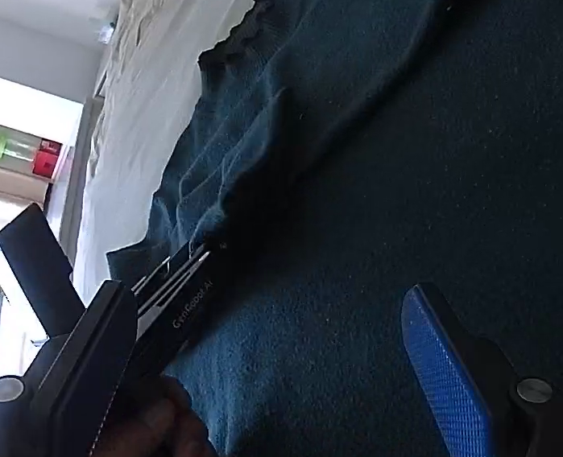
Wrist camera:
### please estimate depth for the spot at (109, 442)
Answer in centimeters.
21.5 cm

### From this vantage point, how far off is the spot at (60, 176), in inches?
87.5 in

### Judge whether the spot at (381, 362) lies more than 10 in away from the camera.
no

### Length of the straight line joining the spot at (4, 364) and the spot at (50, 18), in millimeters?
1738 mm

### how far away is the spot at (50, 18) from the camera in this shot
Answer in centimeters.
210.2 cm

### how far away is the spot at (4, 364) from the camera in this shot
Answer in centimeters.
213.9 cm

